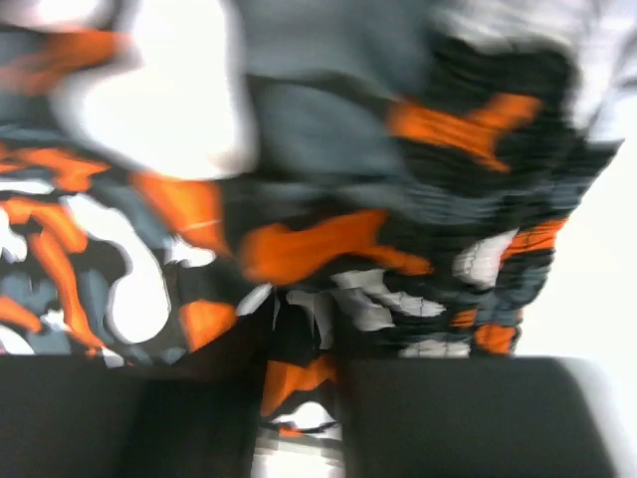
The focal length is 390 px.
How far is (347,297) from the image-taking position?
0.117m

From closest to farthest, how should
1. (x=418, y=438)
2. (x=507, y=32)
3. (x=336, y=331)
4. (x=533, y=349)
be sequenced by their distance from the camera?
(x=418, y=438) < (x=507, y=32) < (x=336, y=331) < (x=533, y=349)

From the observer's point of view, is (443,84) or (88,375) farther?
(443,84)

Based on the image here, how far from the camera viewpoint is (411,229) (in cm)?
9.9

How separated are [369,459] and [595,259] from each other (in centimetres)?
13.2

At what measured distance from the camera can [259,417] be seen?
0.252ft

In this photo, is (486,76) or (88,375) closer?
(88,375)

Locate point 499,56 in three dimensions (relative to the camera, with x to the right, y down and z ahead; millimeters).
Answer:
(34, -36, 72)

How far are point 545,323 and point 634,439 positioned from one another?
100 millimetres

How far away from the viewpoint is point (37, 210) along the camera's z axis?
140 millimetres

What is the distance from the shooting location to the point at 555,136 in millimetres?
81

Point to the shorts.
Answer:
[328,249]

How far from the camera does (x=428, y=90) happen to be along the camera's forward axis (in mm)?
78

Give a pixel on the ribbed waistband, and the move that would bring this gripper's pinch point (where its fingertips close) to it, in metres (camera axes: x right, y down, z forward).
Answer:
(498, 229), offset (0.050, -0.020, -0.055)

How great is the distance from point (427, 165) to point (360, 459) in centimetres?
6.7

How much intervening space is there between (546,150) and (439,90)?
2.7 cm

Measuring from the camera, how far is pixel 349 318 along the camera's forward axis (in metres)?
0.104

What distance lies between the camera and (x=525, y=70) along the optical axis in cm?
7.4

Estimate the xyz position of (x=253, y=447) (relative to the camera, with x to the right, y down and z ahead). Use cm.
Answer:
(-1.2, 3.7, 7.0)
